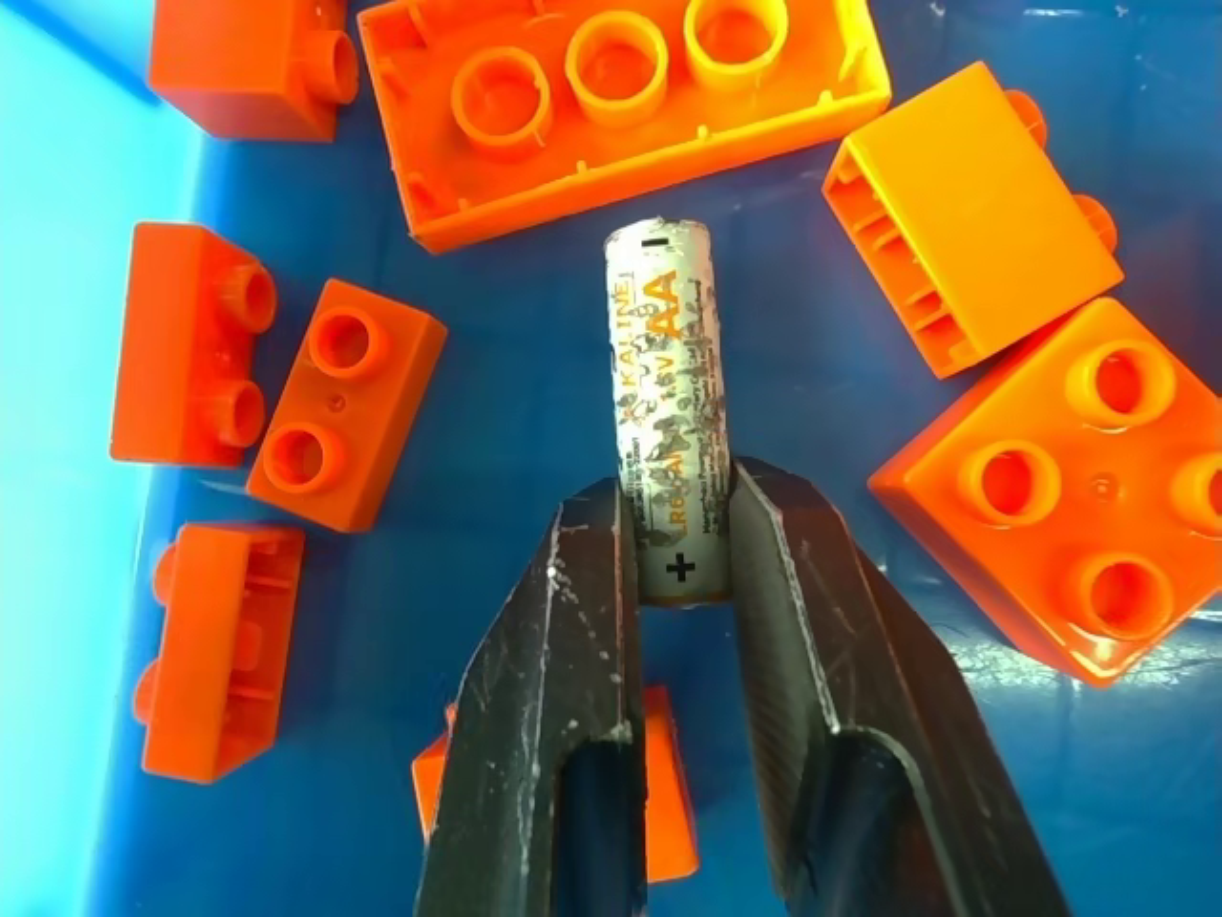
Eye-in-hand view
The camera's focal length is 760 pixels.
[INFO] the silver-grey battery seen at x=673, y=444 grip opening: 1.4 cm
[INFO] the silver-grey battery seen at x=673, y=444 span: 5.0 cm
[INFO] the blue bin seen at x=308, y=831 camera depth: 10.6 cm
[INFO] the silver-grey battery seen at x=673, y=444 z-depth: 9.5 cm
